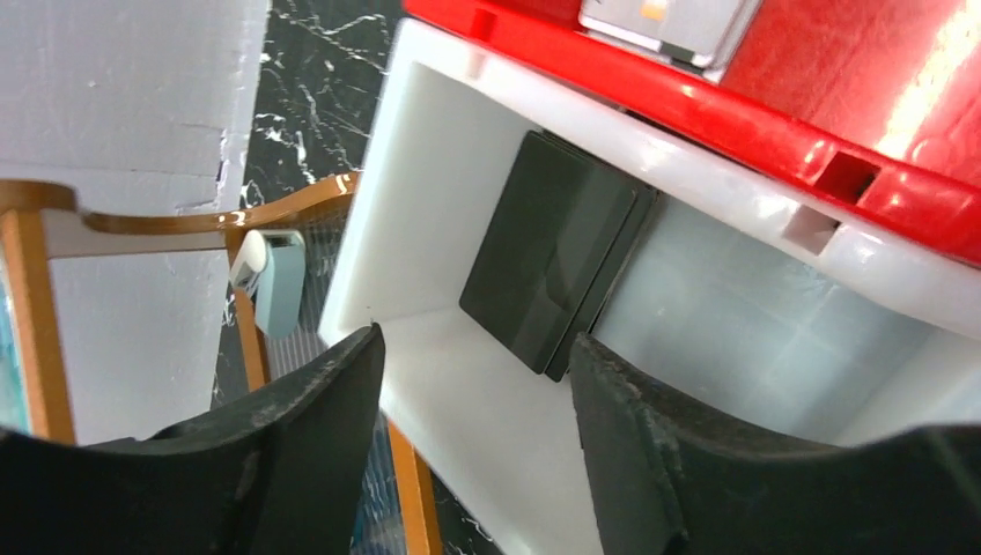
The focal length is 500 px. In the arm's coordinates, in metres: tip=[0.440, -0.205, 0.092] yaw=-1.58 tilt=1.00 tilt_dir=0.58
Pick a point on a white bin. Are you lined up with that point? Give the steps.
White bin: pixel (440, 128)
Going straight down, the gripper lands at: (579, 315)
Offset right in the image ≈ -0.026 m
Offset up in the image ≈ 0.067 m
Image right, in the arm's axes = (cos(yaw), sin(yaw)) = (cos(-1.58), sin(-1.58)) = (-0.009, -1.000)
Image up, in the arm's axes = (-sin(yaw), cos(yaw)) = (1.000, -0.009)
Move = offset right × image right + offset up × image up = -0.026 × (-0.009, -1.000) + 0.067 × (1.000, -0.009) = (0.067, 0.025) m
New position = tip + move = (0.440, -0.205) + (0.067, 0.025) = (0.507, -0.180) m
Length of the move = √(0.067² + 0.025²) = 0.072 m
Lined up (within 0.02 m)? 0.072 ≥ 0.02, so no
